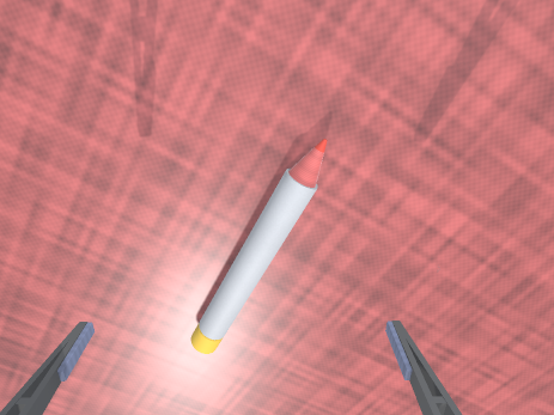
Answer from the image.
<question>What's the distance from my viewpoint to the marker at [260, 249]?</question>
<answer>141mm.</answer>
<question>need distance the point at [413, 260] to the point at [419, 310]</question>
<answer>30mm.</answer>
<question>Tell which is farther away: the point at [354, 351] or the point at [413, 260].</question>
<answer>The point at [354, 351].</answer>
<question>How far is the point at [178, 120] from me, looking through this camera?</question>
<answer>130mm.</answer>
